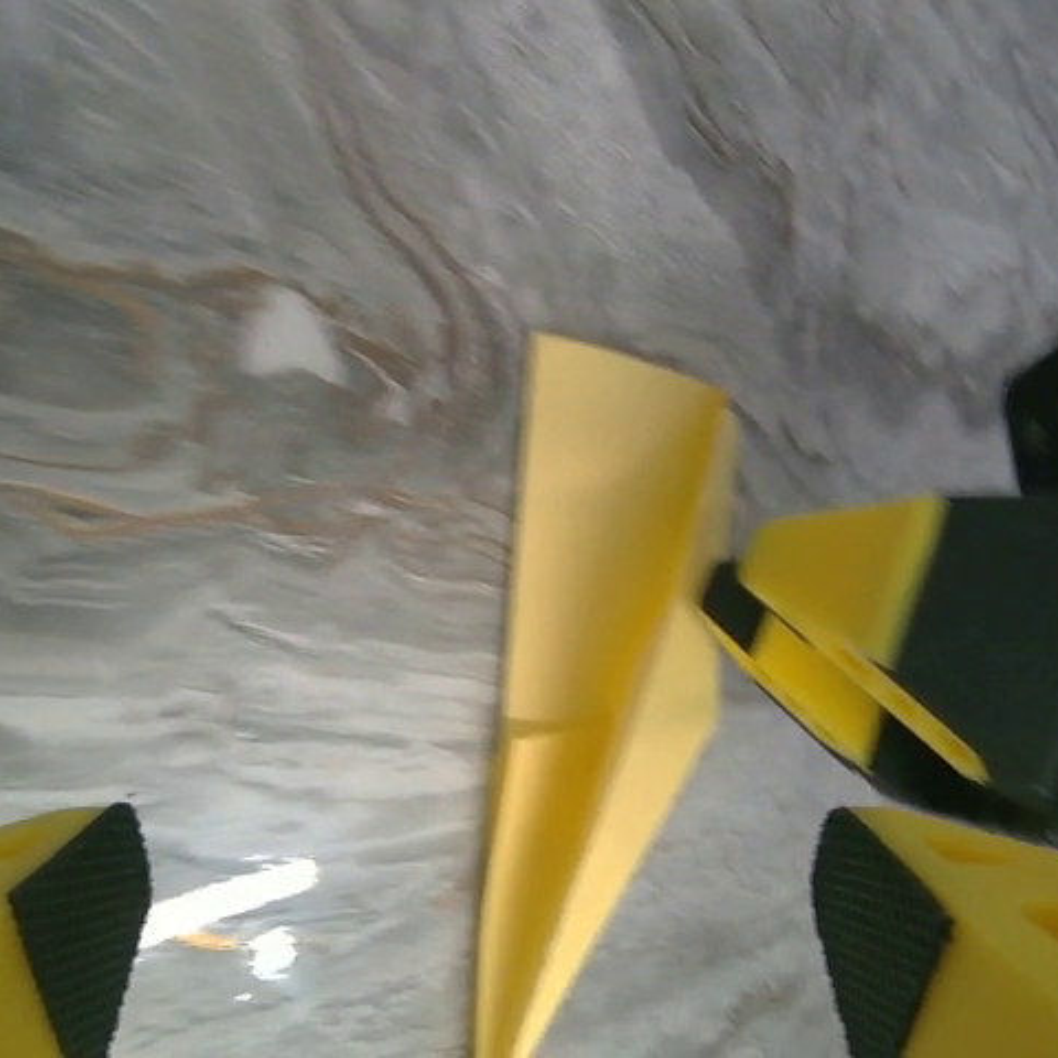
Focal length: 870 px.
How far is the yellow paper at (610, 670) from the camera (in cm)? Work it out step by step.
Physical size ≈ 16.1 cm
Endpoints: (586, 955), (638, 362)
Size in the image = √((638 - 586)² + (955 - 362)²) = 595 px
Depth = focal length · physical size / size in the image = 870 · 16.1 / 595 = 23.5 cm
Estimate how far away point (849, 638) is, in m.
0.168
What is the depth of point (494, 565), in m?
0.205
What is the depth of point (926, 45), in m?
0.366
